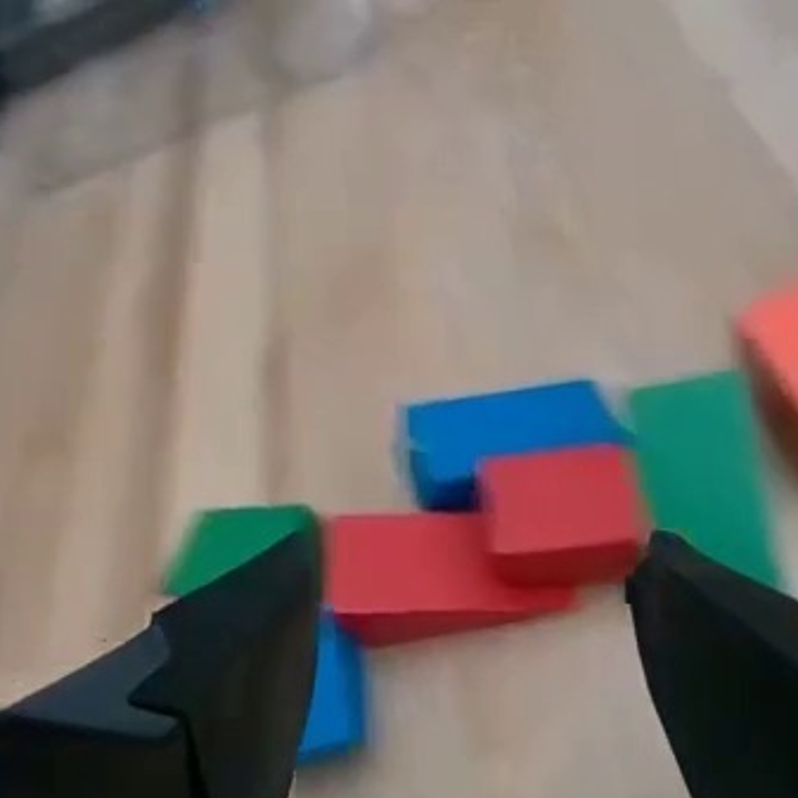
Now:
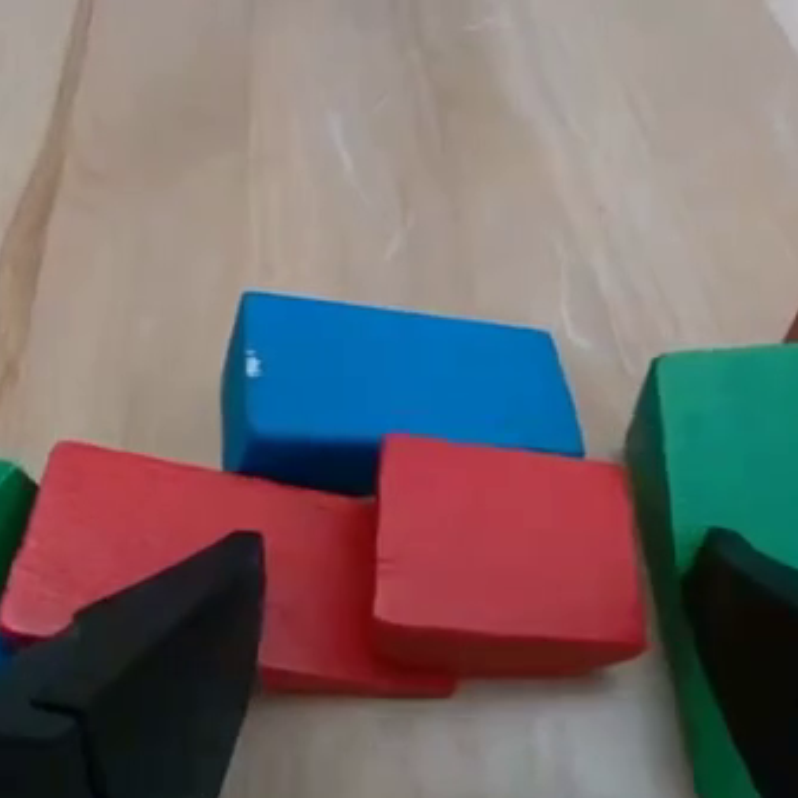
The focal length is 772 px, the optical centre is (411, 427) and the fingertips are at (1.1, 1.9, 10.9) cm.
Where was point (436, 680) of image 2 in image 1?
[543, 589]
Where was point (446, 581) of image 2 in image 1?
[531, 527]
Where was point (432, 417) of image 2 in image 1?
[525, 444]
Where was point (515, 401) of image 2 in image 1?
[571, 423]
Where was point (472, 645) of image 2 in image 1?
[554, 560]
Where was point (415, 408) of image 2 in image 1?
[515, 442]
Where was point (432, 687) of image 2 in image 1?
[541, 594]
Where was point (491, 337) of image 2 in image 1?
[554, 392]
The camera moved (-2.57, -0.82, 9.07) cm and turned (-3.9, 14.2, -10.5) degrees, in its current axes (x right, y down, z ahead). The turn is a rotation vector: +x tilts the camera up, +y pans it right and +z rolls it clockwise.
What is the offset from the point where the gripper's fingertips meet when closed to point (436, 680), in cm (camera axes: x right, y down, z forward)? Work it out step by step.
Match in image 1: (543, 589)
Lens distortion: small
Corrected for the turn = (543, 589) rotated by (3.9, -14.2, 10.5) degrees = (325, 537)
Parallax in y = 537 − 680 = -143 px
Pixels from centre = 537 − 427 = 110 px
Depth = (focal length × move down − pixels from centre × move ahead) / parallax = (772 × (-0.82) − 110 × 9.07) / (-143) = (-633.04 − 997.7) / (-143) = -1630.74 / (-143) = 11.4 cm
Right of the camera = (x − centre x) × depth / focal length = (436 − 411) × 11.4 / 772 = 0.4 cm
Down from the camera = (y − centre y) × depth / focal length = (680 − 427) × 11.4 / 772 = 3.7 cm
Offset = (right, down, depth) − fingertips = (0.4, 3.7, 11.4) − (1.1, 1.9, 10.9) = (-0.7, 1.8, 0.5) cm
Is that point where the fingertips would close? no
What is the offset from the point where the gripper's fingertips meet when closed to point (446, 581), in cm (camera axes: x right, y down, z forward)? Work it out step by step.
Match in image 1: (531, 527)
Lens distortion: small
Corrected for the turn = (531, 527) rotated by (3.9, -14.2, 10.5) degrees = (324, 476)
Parallax in x = 324 − 446 = -122 px
Pixels from centre = 324 − 411 = -87 px
Depth = (focal length × move right − pixels from centre × move ahead) / parallax = (772 × (-2.57) − (-87) × 9.07) / (-122) = (-1984.04 − (-789.09)) / (-122) = -1194.95 / (-122) = 9.8 cm
Right of the camera = (x − centre x) × depth / focal length = (446 − 411) × 9.8 / 772 = 0.4 cm
Down from the camera = (y − centre y) × depth / focal length = (581 − 427) × 9.8 / 772 = 2.0 cm
Offset = (right, down, depth) − fingertips = (0.4, 2.0, 9.8) − (1.1, 1.9, 10.9) = (-0.7, 0.1, -1.1) cm
Is that point where the fingertips would close? yes
